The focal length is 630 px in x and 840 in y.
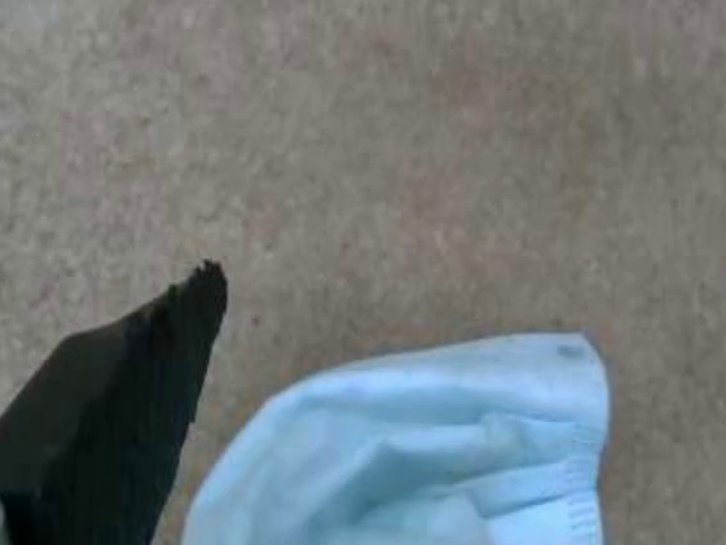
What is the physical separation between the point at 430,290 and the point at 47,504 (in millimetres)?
126

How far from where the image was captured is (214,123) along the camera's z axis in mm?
193

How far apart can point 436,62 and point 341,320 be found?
2.60 inches

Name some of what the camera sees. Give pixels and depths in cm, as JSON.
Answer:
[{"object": "crumpled pale-blue face mask", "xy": [421, 521], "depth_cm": 14.9}]

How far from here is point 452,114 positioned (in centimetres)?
19.2

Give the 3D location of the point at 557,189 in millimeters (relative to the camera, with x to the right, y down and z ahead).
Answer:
(59, -19, 188)

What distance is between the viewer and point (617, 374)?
181mm

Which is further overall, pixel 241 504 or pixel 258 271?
pixel 258 271

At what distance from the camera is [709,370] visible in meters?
0.18

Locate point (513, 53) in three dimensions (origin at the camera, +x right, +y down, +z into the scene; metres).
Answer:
(0.047, -0.051, 0.194)

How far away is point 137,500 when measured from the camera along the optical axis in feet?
0.30

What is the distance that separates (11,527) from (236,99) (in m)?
0.14

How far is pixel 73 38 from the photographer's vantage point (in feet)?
0.65

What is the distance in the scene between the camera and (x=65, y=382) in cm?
8.7

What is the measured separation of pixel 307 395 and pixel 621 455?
0.09m

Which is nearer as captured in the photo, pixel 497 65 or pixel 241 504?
pixel 241 504

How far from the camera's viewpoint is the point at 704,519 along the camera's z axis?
17.5cm
